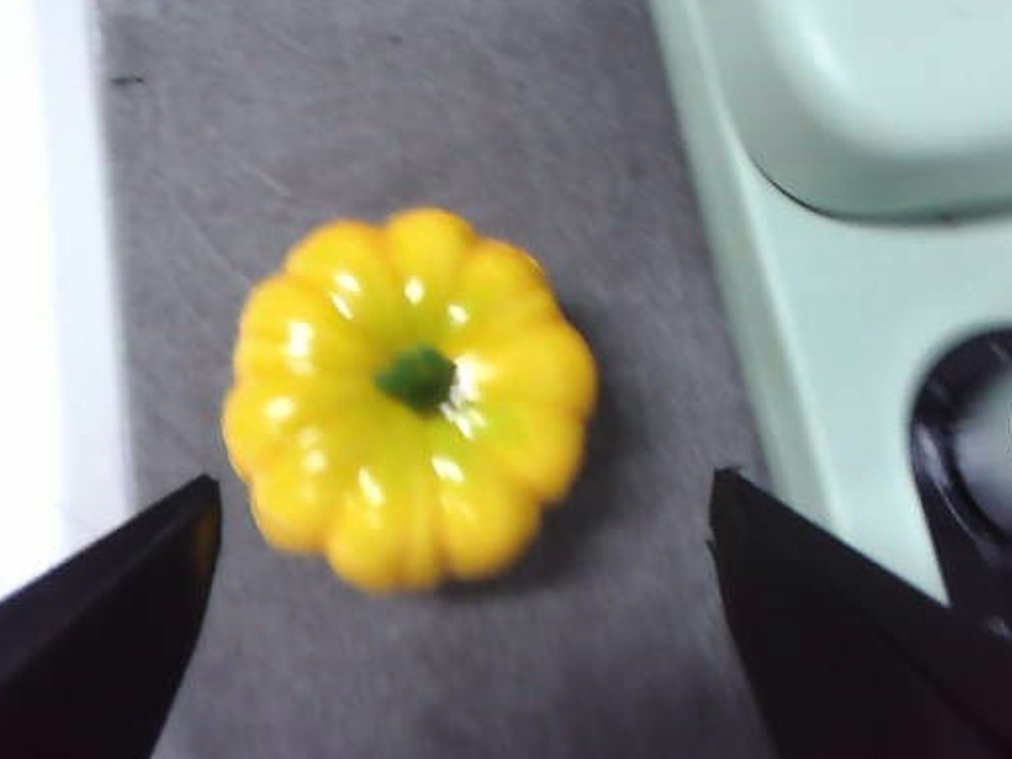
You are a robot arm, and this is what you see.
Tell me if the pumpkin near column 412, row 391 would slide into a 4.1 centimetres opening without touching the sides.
No
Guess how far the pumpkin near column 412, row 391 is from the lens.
The depth is 6.7 inches.
